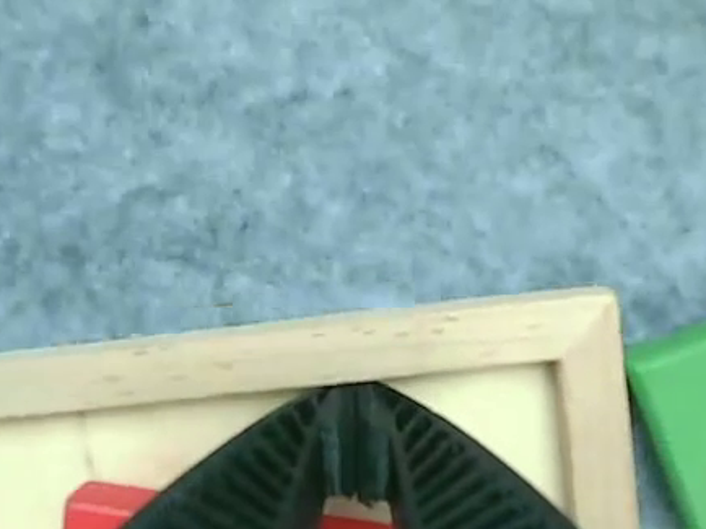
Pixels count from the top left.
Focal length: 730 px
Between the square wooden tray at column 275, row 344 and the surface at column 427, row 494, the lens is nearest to the surface at column 427, row 494.
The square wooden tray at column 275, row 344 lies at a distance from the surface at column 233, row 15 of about 52 mm.
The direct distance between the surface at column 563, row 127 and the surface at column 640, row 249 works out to 23 mm.
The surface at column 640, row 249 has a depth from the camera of 114 mm.
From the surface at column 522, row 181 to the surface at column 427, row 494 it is 50 mm.
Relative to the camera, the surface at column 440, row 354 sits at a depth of 115 mm.
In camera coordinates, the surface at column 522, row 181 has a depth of 115 mm.
